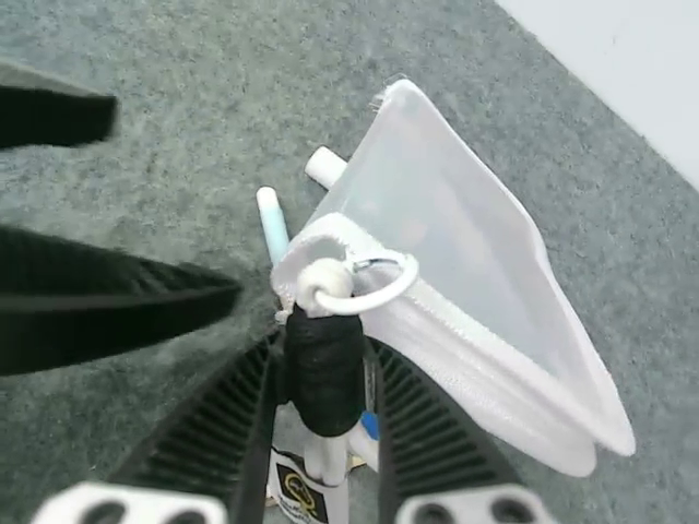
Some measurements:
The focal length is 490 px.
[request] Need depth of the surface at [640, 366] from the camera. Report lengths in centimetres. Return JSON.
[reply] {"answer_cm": 30.7}
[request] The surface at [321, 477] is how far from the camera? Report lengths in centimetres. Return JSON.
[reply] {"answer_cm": 13.7}
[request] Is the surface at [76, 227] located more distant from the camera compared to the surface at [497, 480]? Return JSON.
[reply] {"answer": true}
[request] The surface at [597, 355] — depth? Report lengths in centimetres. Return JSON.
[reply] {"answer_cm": 30.2}
